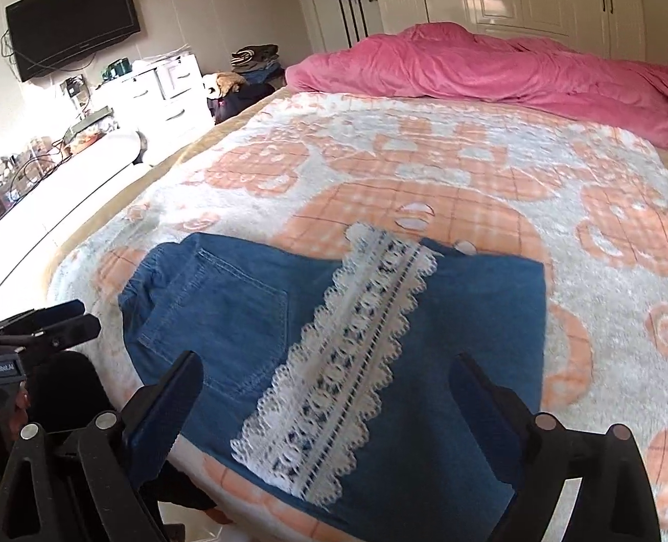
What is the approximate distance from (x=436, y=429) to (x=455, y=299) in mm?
94

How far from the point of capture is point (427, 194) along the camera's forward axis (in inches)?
14.27

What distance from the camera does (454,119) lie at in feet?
1.80

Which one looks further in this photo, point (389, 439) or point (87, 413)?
point (87, 413)

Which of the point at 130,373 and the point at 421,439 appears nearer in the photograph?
the point at 421,439

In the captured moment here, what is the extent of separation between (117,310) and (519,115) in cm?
81.5

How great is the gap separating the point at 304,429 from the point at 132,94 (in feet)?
5.38

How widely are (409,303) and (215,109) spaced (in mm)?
1786

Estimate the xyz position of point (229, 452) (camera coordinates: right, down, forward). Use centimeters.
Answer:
(-6.8, 11.9, 17.3)

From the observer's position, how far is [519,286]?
20.6 centimetres

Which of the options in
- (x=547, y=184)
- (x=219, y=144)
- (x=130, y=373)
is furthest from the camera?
(x=219, y=144)

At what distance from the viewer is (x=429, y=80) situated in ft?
2.24

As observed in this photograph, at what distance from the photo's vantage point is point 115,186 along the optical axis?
3.655ft

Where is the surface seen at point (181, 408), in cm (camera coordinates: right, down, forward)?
(-4.9, 4.4, 8.6)

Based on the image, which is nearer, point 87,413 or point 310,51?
point 87,413

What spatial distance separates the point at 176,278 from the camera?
0.25 meters

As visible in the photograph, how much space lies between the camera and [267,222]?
37.8 centimetres

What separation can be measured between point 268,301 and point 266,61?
2406mm

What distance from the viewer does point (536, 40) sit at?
0.87 metres

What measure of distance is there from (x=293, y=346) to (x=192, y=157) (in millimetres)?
578

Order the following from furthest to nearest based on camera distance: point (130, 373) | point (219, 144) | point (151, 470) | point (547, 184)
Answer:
point (219, 144)
point (547, 184)
point (130, 373)
point (151, 470)

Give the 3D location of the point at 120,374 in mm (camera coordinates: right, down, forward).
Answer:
(-212, 104, 249)

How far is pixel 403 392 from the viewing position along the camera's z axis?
0.575 feet
